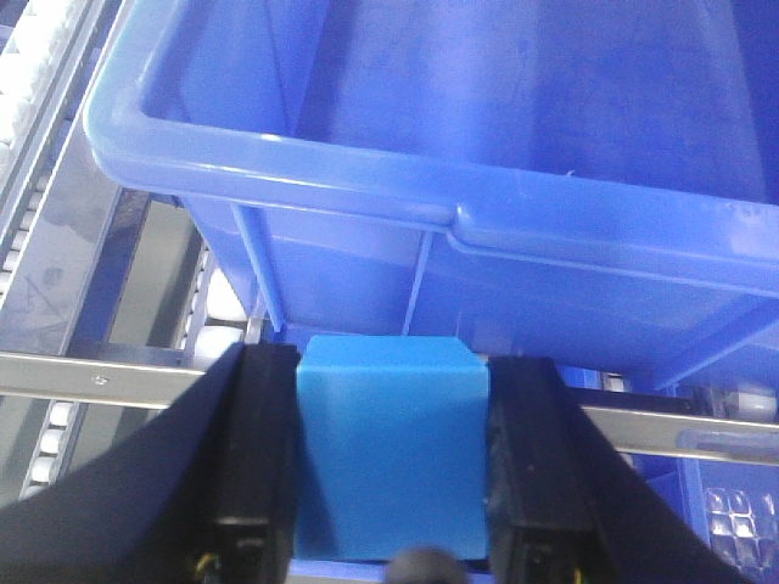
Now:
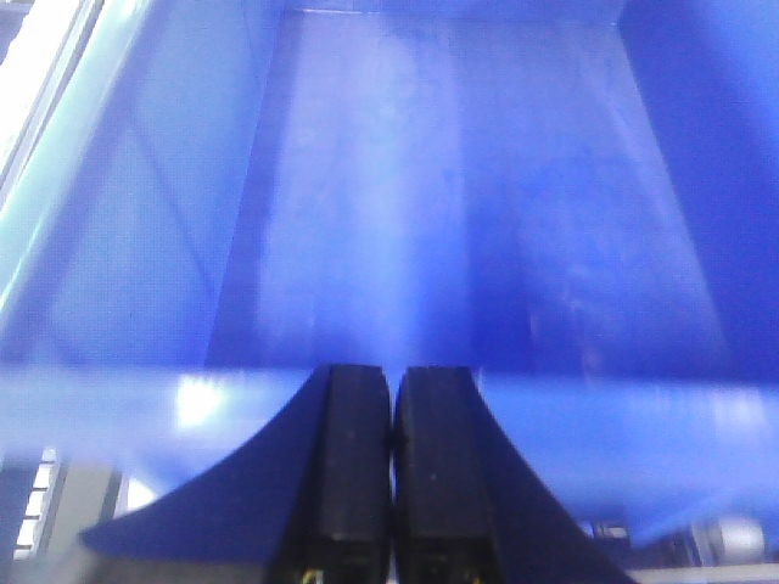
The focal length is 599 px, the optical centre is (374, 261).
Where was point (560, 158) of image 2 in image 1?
[637, 41]
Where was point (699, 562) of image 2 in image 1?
[711, 417]
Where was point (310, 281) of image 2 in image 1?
[379, 131]
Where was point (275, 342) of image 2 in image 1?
hidden
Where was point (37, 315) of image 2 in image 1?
[173, 76]
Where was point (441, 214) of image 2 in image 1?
[511, 82]
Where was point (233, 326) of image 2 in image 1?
hidden
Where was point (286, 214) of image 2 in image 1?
[360, 66]
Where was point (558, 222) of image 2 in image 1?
[626, 102]
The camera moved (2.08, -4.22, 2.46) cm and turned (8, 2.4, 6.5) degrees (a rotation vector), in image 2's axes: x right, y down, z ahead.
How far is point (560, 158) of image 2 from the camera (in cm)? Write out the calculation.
Match in image 1: (637, 41)
Lens distortion: small
Corrected for the turn = (637, 41) rotated by (-8, -2.4, -6.5) degrees = (577, 110)
Parallax in y = 110 - 158 = -48 px
Pixels from centre = 110 - 261 = -151 px
Depth = (focal length * move down - pixels from centre * move ahead) / parallax = (599 * (-4.22) - (-151) * 2.46) / (-48) = (-2527.78 - (-371.46)) / (-48) = -2156.32 / (-48) = 44.9 cm
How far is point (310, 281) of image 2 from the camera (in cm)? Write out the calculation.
Match in image 1: (379, 131)
Lens distortion: small
Corrected for the turn = (379, 131) rotated by (-8, -2.4, -6.5) degrees = (344, 218)
Parallax in y = 218 - 281 = -63 px
Pixels from centre = 218 - 261 = -43 px
Depth = (focal length * move down - pixels from centre * move ahead) / parallax = (599 * (-4.22) - (-43) * 2.46) / (-63) = (-2527.78 - (-105.78)) / (-63) = -2422 / (-63) = 38.4 cm
